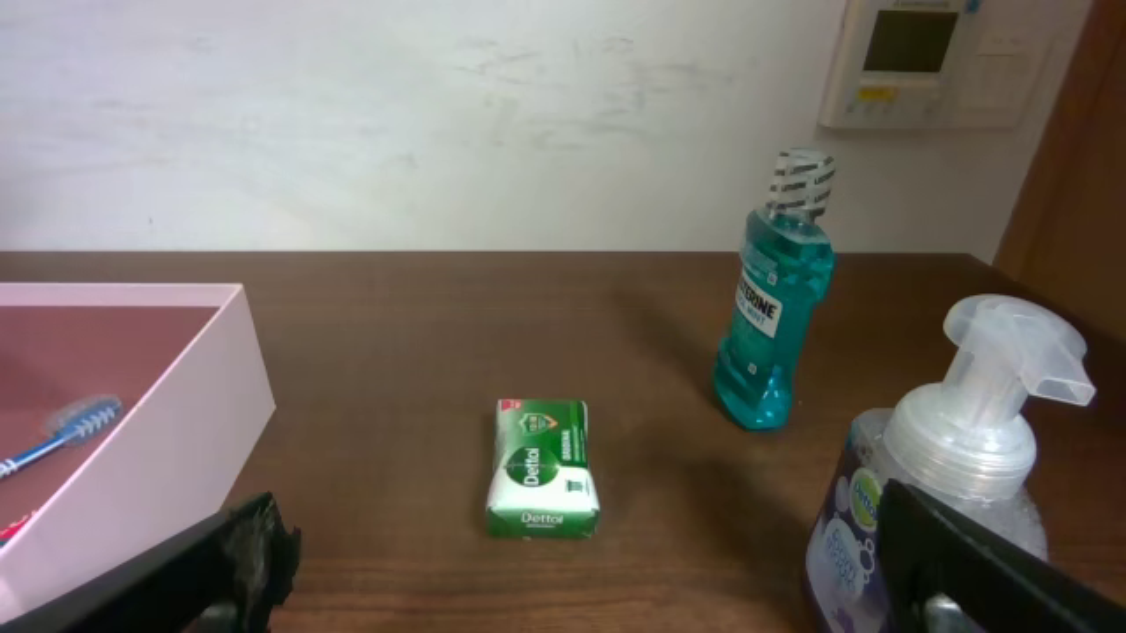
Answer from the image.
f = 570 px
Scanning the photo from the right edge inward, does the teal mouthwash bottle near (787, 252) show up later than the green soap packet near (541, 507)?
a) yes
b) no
b
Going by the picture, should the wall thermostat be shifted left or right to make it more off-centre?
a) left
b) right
b
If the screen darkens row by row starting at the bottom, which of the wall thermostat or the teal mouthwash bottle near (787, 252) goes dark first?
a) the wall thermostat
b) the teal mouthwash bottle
b
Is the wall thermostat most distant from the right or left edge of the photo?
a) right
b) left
b
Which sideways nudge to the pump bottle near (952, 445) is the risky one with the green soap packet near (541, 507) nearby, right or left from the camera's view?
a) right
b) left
b
